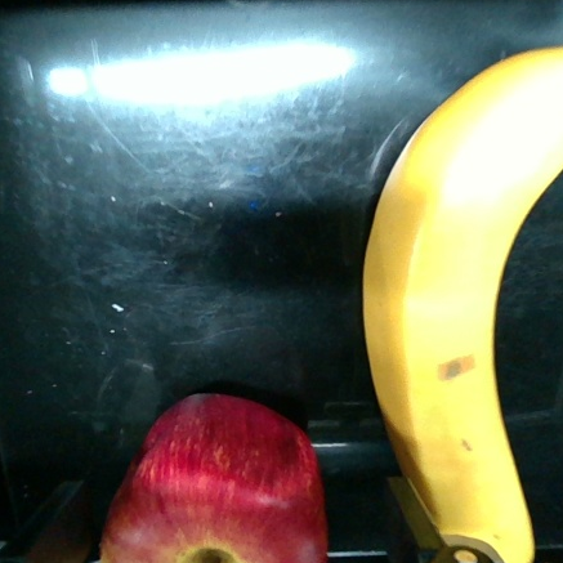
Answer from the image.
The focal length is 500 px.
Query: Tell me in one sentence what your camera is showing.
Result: A red apple sits at the bottom and a yellow banana curves along the right, both against a shiny, scratched black surface that reflects a bright light.
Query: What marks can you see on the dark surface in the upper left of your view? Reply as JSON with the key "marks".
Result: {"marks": "scratches and small light specks"}
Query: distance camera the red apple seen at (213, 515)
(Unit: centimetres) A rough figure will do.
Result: 13 centimetres
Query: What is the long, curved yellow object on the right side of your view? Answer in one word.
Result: Banana
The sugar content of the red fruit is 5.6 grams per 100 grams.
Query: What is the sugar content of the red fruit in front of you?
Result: The red fruit's sugar content is 5.6 grams per 100 grams.
